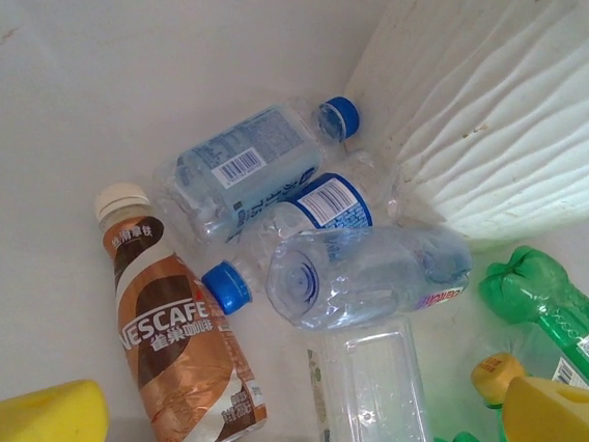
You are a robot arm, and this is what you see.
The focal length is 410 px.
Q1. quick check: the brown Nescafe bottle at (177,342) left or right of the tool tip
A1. Left

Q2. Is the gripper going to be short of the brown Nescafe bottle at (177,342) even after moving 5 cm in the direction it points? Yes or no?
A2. Yes

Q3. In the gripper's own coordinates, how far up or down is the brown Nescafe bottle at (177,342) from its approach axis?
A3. 6.1 cm down

